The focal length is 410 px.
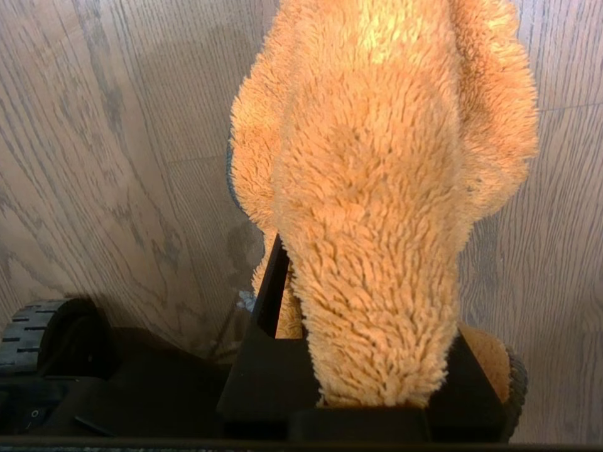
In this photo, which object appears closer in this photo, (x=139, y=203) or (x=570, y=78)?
(x=570, y=78)

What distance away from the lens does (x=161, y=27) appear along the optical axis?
409 millimetres

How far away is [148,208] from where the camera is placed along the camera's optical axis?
491 mm

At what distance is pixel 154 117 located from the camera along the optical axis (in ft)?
1.464

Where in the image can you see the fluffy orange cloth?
(379, 189)

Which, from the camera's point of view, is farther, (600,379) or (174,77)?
(600,379)

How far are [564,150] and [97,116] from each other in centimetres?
52.0

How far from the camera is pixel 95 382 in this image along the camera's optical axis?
1.261 ft

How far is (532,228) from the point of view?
48.7 cm

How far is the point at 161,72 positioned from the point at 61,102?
0.119m

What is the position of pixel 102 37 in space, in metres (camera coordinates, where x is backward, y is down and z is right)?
(-0.414, -0.193, -0.203)

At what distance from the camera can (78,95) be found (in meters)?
0.438

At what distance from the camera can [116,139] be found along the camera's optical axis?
45.7 cm

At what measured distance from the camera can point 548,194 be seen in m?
0.468

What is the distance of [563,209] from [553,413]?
363 mm

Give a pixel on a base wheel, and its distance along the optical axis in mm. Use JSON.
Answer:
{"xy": [27, 333], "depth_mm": 450}

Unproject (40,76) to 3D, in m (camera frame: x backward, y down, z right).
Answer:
(-0.432, -0.159, -0.278)

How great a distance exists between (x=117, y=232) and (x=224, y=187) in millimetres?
152

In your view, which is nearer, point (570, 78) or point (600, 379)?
point (570, 78)
